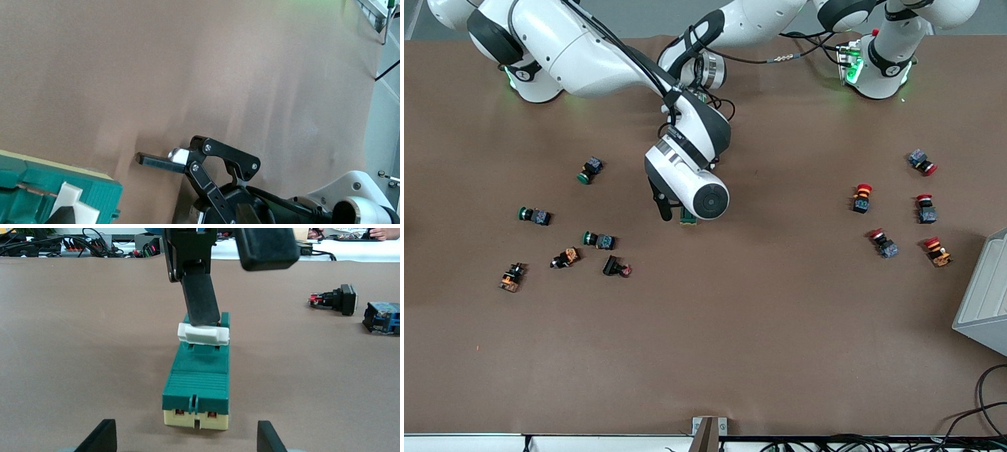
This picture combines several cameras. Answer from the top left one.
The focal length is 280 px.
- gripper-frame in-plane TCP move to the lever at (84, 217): Left: 43 millimetres and down: 6 millimetres.
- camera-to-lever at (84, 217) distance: 165 millimetres.
